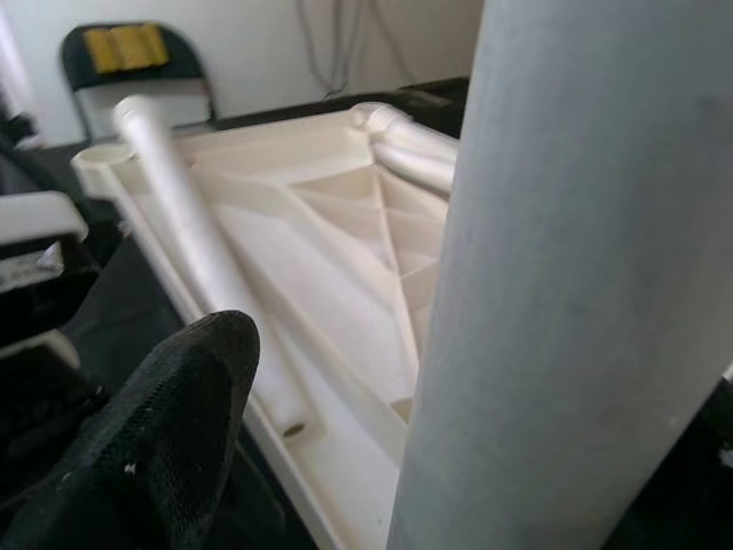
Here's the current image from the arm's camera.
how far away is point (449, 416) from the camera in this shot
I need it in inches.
around 2.4 inches
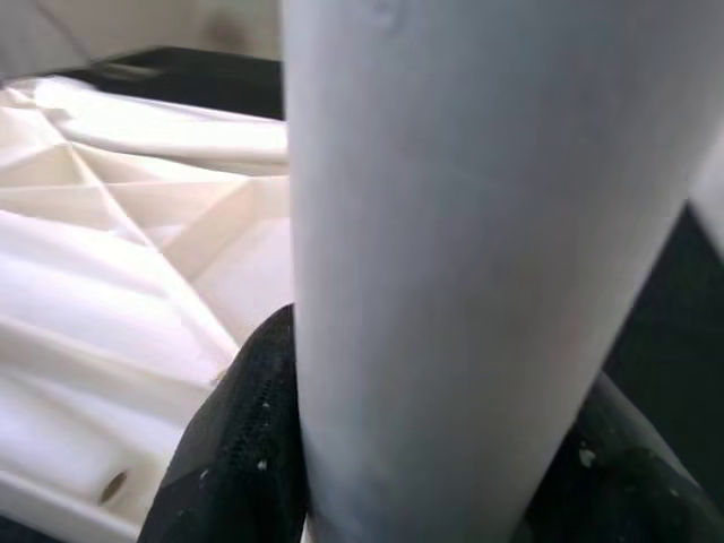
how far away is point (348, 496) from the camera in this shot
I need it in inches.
around 2.4 inches
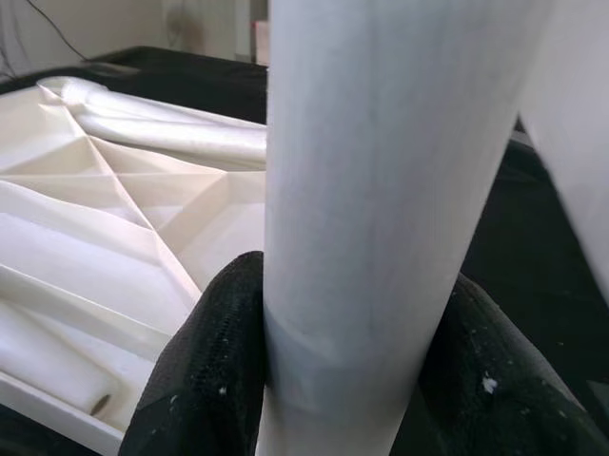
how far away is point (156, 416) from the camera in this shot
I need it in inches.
around 2.2 inches
